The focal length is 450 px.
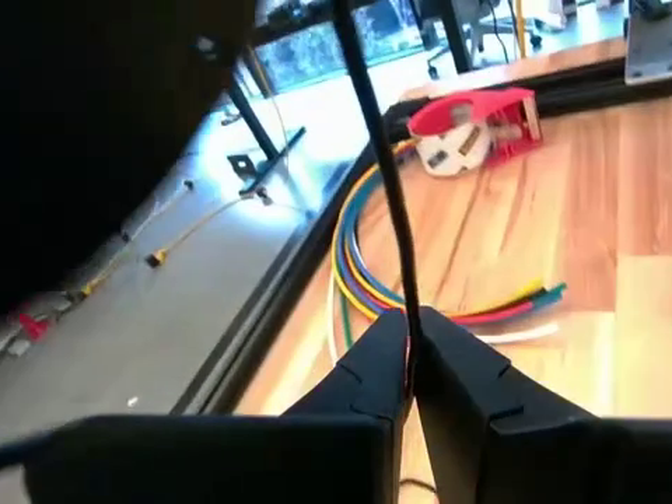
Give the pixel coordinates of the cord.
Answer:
[403,303]

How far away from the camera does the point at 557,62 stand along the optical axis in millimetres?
554

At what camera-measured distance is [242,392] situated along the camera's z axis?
38.5cm

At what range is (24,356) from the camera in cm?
252.2

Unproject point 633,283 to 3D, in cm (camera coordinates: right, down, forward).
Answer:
(20.4, 2.2, 29.8)

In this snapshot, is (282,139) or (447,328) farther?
(282,139)

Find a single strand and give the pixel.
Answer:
(528, 335)

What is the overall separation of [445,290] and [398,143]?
28.0 centimetres

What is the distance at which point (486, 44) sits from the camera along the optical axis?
255.9 cm

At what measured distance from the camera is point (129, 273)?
2764mm

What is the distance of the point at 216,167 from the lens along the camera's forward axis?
11.488 ft

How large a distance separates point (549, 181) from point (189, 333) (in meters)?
1.856

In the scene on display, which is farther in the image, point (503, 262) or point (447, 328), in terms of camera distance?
point (503, 262)

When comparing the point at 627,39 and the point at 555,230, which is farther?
the point at 627,39

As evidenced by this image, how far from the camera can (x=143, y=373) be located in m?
1.934

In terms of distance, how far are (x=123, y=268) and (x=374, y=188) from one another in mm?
2680

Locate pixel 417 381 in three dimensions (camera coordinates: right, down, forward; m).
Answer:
(0.017, 0.027, 0.094)

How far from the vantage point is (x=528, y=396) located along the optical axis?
61 mm

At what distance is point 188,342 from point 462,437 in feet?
6.681
